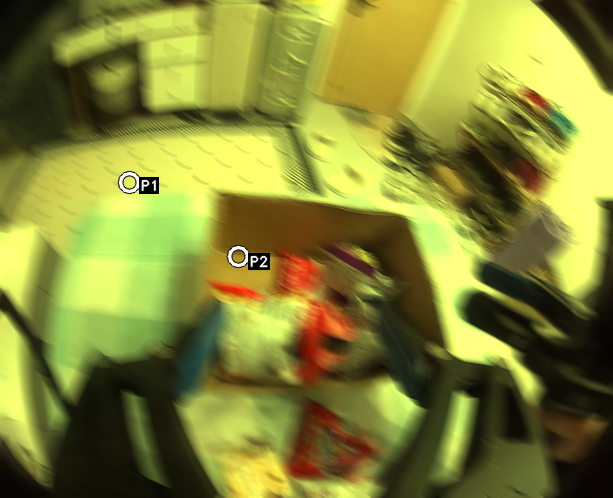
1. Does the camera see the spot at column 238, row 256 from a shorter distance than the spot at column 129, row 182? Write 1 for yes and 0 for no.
1
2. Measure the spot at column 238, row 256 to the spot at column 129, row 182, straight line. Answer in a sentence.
The segment joining the spot at column 238, row 256 and the spot at column 129, row 182 has a length of 118.2 cm.
